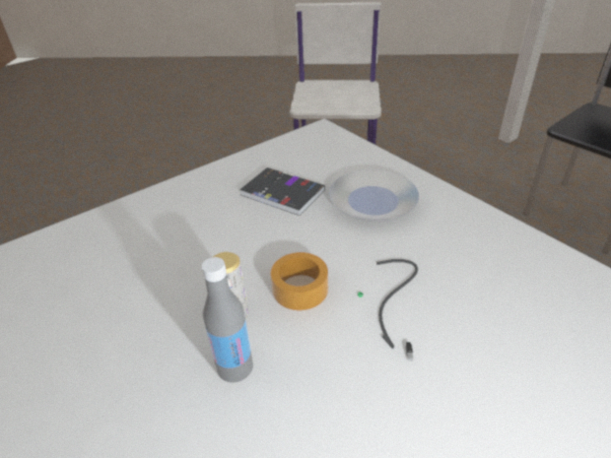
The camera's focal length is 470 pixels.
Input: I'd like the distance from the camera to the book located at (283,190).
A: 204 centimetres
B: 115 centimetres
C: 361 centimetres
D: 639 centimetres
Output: B
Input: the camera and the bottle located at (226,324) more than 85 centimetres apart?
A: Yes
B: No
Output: B
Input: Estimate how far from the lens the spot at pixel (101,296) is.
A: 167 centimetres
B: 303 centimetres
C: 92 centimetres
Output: C
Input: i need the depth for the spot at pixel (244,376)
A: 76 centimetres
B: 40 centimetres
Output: A
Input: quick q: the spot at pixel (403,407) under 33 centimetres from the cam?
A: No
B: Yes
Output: A
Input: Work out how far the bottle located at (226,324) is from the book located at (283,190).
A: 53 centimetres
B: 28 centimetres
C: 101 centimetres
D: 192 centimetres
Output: A
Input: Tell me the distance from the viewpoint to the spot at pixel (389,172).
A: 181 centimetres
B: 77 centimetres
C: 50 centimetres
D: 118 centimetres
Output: D
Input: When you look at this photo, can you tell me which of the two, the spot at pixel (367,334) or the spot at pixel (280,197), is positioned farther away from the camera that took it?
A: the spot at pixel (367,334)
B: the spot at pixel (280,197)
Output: B
